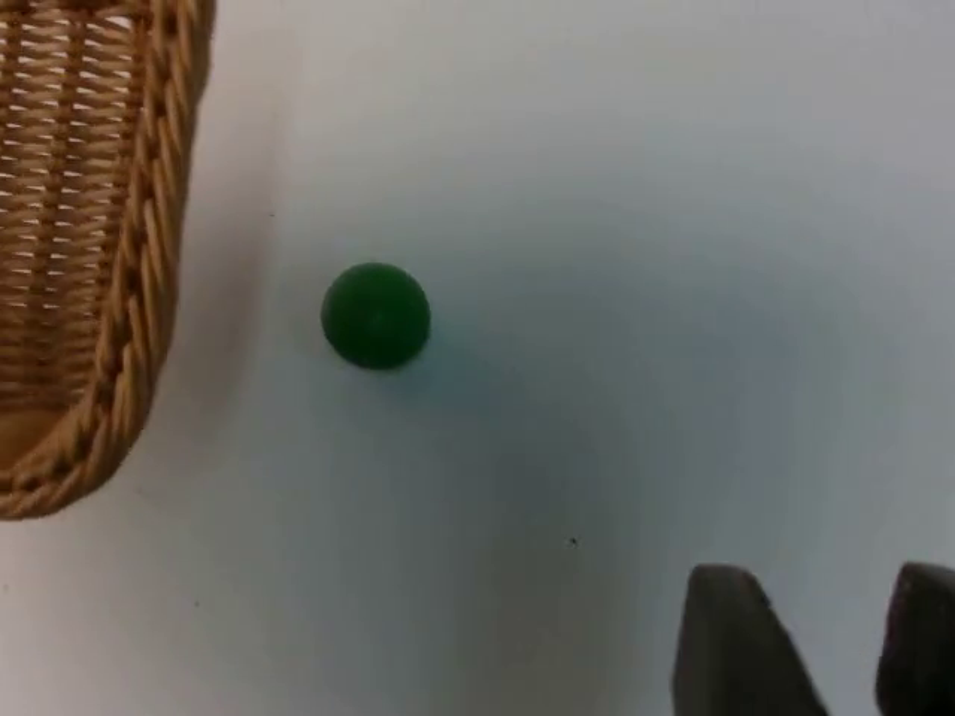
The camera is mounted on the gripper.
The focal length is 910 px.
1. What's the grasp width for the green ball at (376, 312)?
44 millimeters
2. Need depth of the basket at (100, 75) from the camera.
375 millimeters
